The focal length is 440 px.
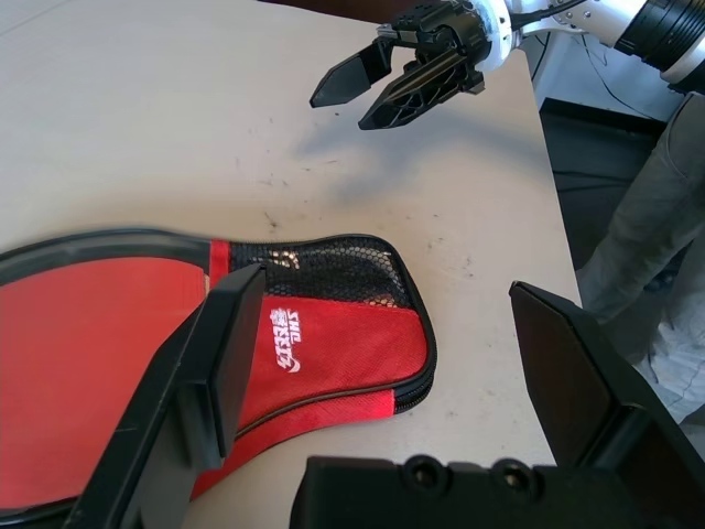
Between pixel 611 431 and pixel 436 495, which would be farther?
pixel 611 431

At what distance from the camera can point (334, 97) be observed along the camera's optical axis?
335 millimetres

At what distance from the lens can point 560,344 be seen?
9.9 cm

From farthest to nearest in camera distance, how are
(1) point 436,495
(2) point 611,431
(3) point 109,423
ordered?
(3) point 109,423
(2) point 611,431
(1) point 436,495

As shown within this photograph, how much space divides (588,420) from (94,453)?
213mm

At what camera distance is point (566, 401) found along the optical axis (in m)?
0.093

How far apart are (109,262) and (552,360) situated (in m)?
0.263

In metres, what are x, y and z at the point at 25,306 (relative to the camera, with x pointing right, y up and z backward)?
(-0.187, -0.023, -0.248)

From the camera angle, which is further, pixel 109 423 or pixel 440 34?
pixel 440 34

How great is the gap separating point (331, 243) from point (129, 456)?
235 mm

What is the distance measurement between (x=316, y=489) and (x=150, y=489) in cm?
2.7

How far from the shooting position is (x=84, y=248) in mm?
277

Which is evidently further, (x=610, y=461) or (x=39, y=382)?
(x=39, y=382)

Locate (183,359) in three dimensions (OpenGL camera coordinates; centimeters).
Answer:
(-3.2, -1.8, -8.3)

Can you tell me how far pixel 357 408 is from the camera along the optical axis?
0.766 feet

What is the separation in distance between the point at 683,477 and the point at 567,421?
25mm

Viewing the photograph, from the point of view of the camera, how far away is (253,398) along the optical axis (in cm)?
22.4

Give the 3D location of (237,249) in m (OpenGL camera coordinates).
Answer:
(-0.075, 0.011, -0.288)

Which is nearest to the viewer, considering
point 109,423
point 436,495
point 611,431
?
point 436,495

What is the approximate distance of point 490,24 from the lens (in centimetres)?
29.4

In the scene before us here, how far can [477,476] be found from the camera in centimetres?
6.0

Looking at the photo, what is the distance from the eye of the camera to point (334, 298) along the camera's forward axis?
267 mm

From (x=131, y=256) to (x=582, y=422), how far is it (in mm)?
268
